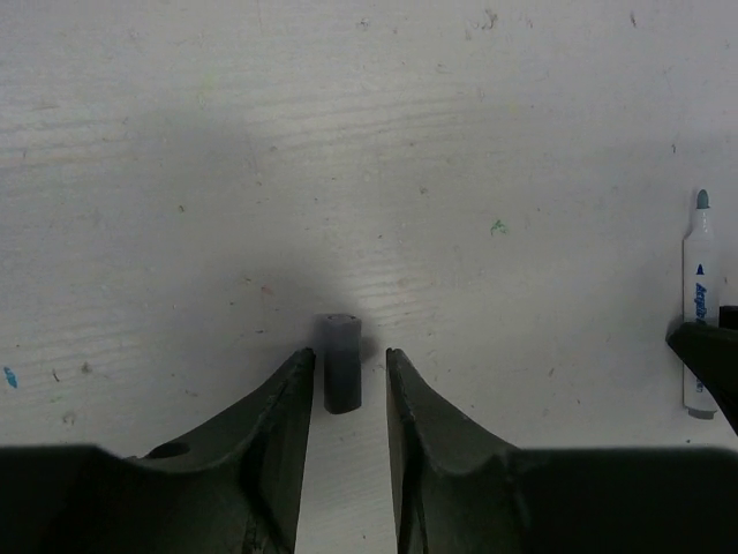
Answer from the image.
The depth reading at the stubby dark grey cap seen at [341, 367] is 14.6 cm.
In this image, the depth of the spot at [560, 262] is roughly 17.6 cm.
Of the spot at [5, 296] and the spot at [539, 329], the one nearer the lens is the spot at [5, 296].
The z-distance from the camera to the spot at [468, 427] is 8.4 cm.
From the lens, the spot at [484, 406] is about 18.1 cm away.
